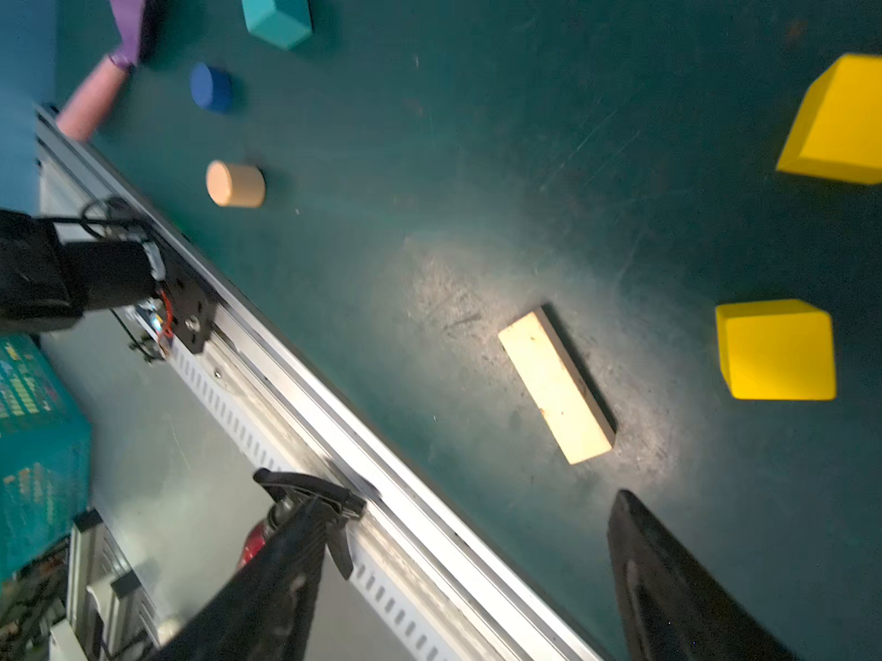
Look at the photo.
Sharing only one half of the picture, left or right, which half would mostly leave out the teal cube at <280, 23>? right
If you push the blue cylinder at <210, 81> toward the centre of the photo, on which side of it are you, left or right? left
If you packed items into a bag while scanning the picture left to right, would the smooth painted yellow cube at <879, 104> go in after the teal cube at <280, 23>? yes
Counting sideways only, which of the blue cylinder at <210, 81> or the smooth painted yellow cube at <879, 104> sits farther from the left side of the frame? the smooth painted yellow cube
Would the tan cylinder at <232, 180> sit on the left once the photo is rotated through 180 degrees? no
